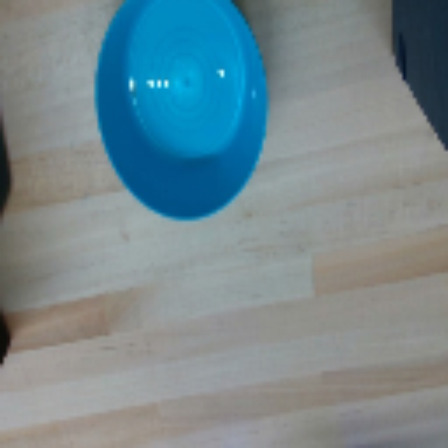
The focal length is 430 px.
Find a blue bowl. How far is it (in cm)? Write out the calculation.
Pixel: (183, 92)
Opposite edges: (99, 110), (264, 110)
Size in pixels = 264 - 99 = 165 px
Actual size ≈ 12.8 cm
Distance from the camera = focal length * actual size / size in pixels = 430 * 12.8 / 165 = 33.4 cm
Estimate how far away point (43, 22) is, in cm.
33.4
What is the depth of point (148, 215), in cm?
38.4
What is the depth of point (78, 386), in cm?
44.7
